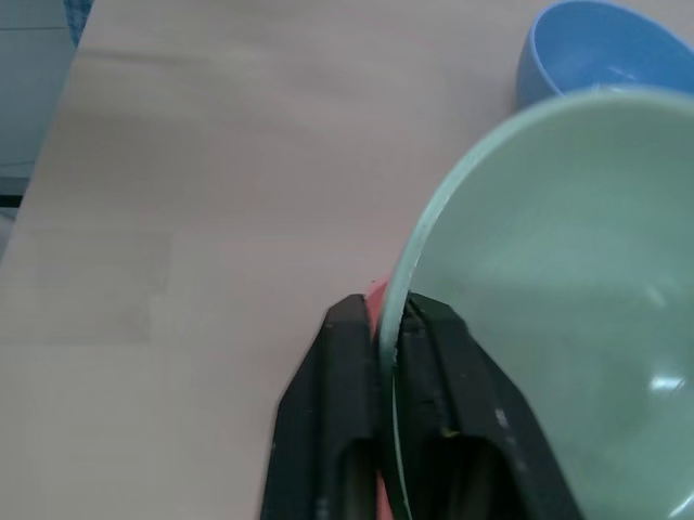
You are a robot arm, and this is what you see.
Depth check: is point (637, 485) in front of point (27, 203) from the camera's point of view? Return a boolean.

true

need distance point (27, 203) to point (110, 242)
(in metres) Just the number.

0.046

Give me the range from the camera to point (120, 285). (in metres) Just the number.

0.205

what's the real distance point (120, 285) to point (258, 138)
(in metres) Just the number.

0.113

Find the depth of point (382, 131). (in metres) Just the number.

0.274

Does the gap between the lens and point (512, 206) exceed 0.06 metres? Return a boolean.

true

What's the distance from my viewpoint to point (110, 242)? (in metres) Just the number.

0.213

